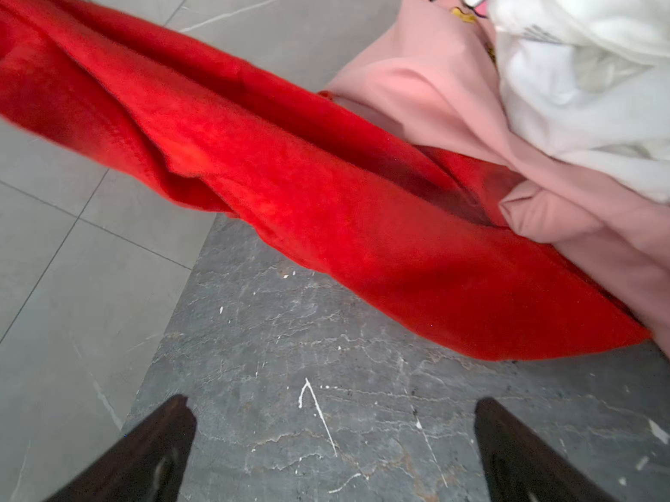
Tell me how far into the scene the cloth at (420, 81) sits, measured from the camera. 17.9 cm.
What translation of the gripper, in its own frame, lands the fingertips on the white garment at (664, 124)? Right: 14.5 cm, up: 7.4 cm and forward: 7.1 cm.
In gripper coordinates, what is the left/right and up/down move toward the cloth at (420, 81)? Right: 5.5 cm and up: 9.1 cm.
